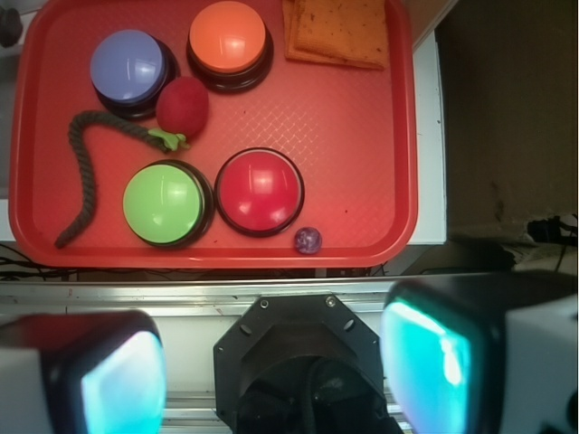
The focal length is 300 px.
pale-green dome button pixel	[163, 201]
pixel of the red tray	[363, 136]
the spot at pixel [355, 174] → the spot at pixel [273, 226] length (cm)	10.0
